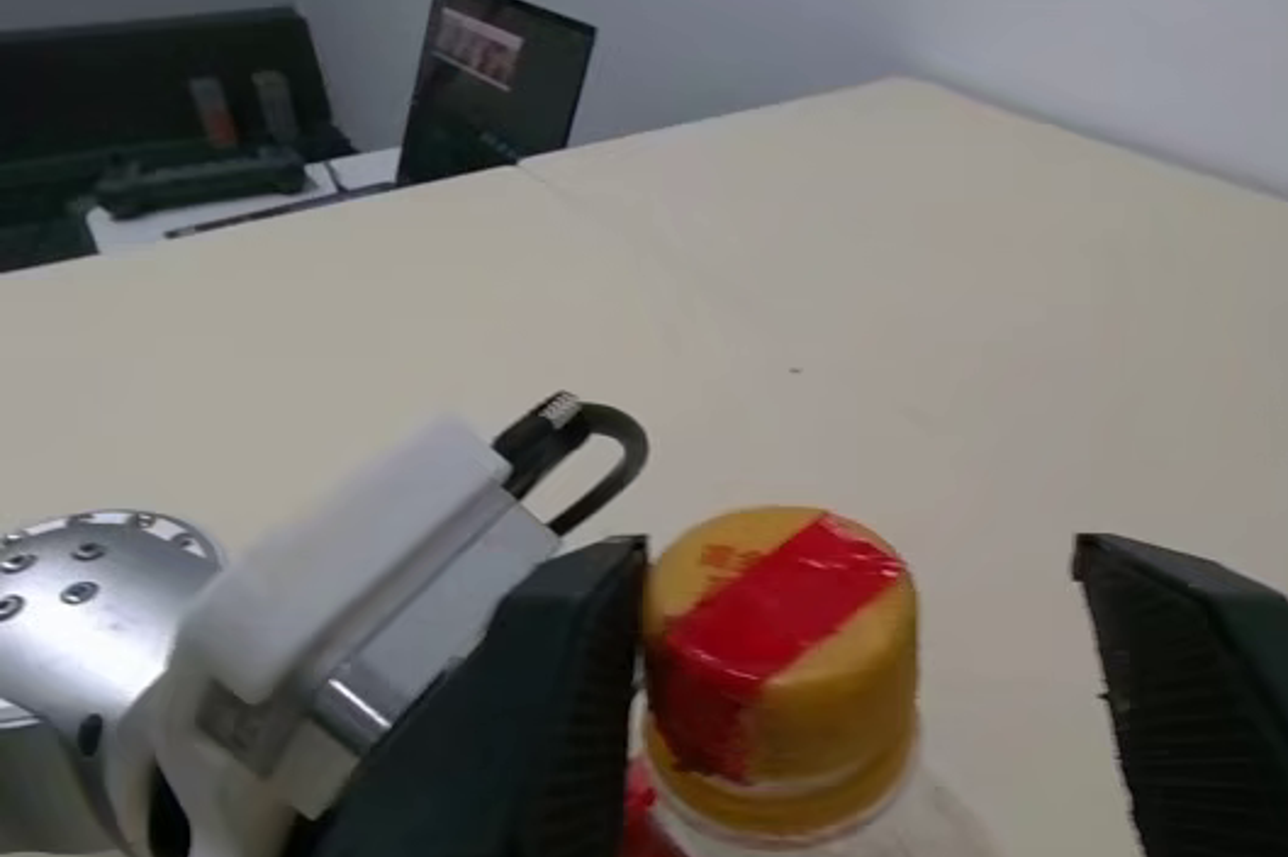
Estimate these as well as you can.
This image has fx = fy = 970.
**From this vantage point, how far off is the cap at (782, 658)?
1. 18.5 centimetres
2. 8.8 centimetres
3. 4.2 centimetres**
2

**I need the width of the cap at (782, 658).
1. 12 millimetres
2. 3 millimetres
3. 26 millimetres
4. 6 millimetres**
3

